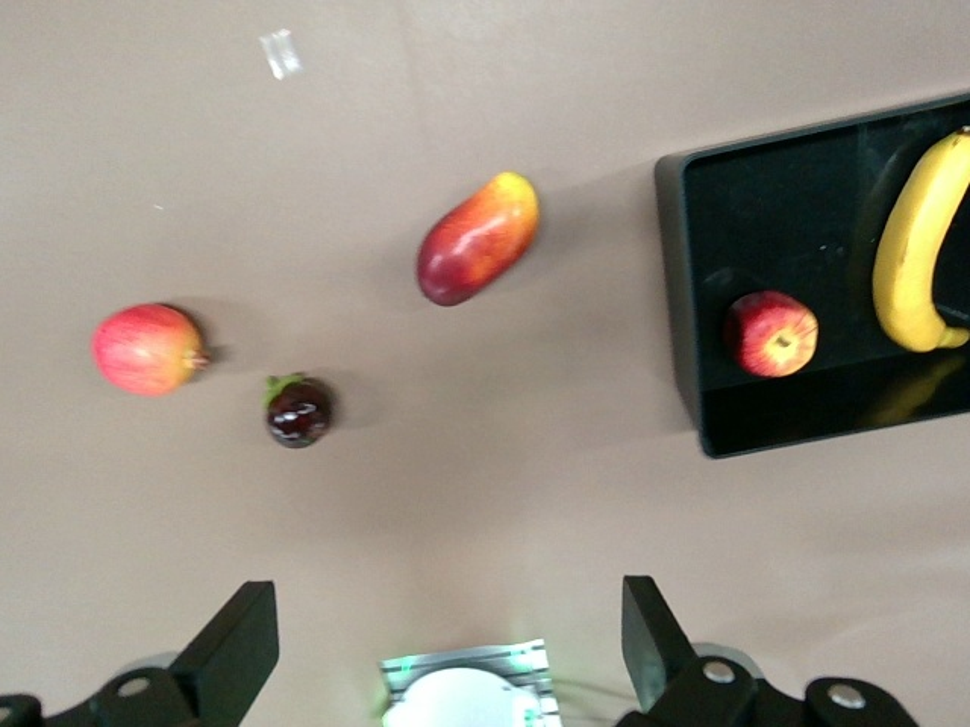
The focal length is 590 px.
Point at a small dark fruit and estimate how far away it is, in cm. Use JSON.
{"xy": [300, 412], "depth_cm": 51.4}
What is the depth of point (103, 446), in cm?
58.4
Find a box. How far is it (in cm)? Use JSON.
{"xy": [684, 290], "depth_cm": 44.7}
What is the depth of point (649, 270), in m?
0.52
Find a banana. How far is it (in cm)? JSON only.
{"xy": [913, 250], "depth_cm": 47.4}
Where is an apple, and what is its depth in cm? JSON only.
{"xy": [769, 332], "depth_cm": 47.3}
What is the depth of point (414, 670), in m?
0.71
